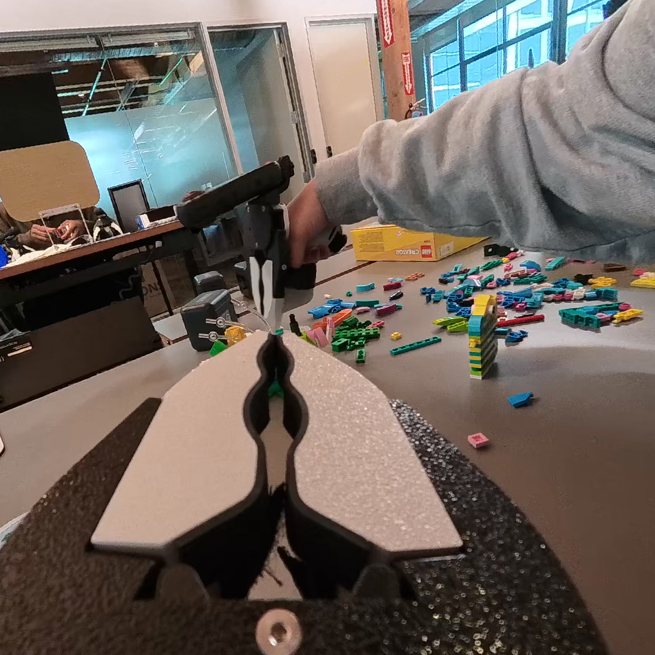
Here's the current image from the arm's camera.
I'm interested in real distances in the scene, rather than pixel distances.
point (45, 524) distance from point (42, 30): 4.329 m
more distant: point (302, 255) or point (158, 50): Point (158, 50)
more distant of point (187, 381) / point (66, 68): Point (66, 68)
nearer to lens (point (42, 30) / point (249, 542)): Point (249, 542)
